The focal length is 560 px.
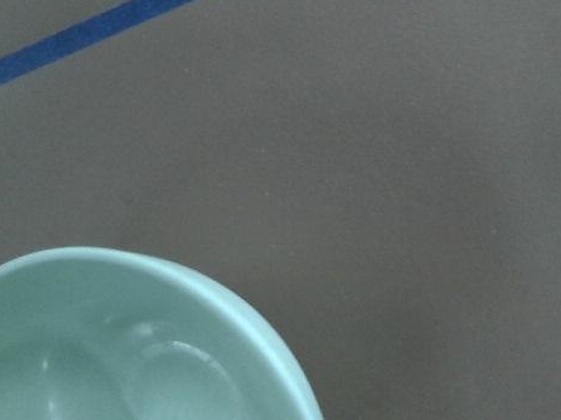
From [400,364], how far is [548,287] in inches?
2.17

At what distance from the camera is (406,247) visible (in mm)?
194

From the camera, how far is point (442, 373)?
0.633 feet

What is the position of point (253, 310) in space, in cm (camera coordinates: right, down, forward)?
(-0.9, 3.6, 19.9)

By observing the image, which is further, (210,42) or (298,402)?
(210,42)

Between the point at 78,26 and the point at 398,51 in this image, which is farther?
the point at 78,26

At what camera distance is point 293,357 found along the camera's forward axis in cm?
19.6

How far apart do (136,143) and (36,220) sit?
2.06 inches

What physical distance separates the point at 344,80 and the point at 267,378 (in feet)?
0.347

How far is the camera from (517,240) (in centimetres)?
18.7

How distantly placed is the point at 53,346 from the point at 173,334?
42 millimetres

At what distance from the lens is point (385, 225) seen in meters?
0.196

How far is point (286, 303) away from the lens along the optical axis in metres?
0.203

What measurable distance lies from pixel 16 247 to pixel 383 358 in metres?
0.150

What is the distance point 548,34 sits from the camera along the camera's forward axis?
0.184 m

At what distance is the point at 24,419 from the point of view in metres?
0.198

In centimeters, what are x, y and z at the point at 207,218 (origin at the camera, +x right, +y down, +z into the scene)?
(-2.7, 0.3, 20.8)

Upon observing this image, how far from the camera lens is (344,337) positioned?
0.199m

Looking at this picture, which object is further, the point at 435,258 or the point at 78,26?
the point at 78,26

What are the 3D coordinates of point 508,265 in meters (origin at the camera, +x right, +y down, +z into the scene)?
(0.076, 0.019, 0.188)
